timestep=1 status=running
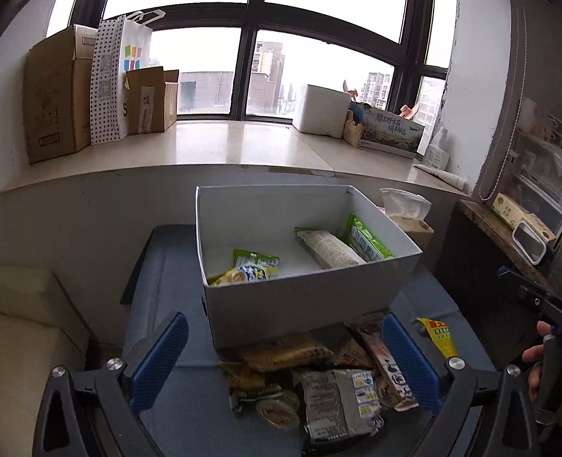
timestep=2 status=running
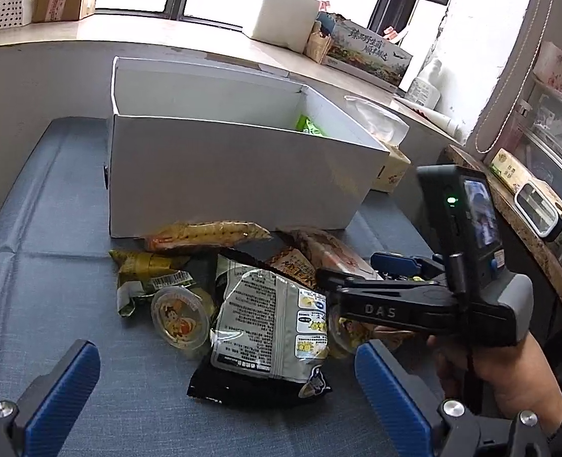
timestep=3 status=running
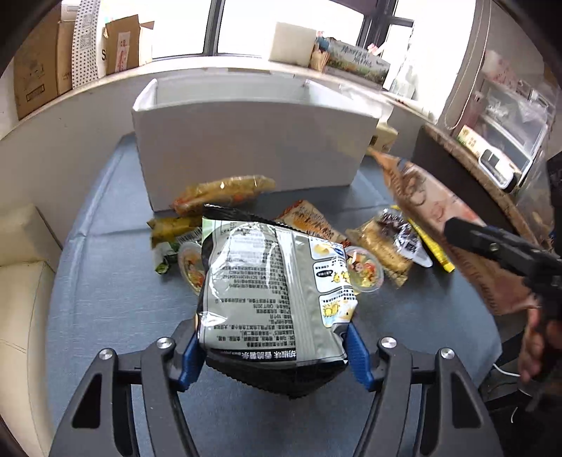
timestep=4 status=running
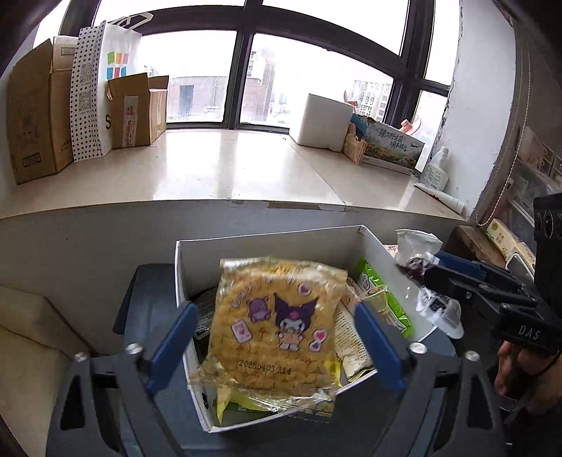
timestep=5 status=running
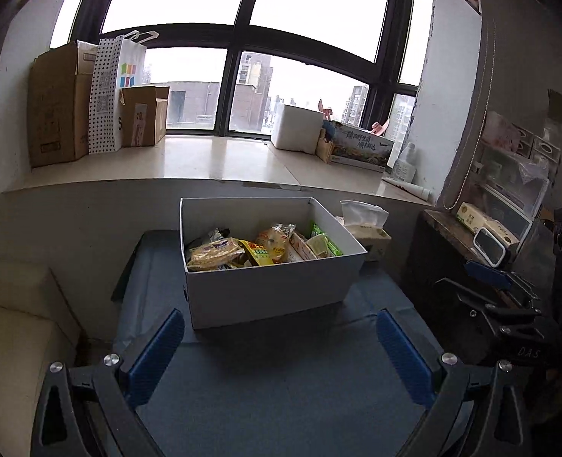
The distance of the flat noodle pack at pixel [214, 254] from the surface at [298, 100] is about 93.0cm.
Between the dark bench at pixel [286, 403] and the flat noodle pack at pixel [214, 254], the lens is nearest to the dark bench.
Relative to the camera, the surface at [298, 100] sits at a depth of 97.3cm.
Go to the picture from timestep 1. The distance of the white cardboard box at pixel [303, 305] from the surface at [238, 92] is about 85.7cm.
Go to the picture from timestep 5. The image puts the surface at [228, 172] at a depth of 54.5cm.
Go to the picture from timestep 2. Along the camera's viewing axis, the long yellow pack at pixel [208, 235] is 22.0cm out.
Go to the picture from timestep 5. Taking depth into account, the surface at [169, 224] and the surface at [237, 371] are 37.7cm apart.
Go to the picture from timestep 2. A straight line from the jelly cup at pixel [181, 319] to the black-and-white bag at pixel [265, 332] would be 6.0cm long.
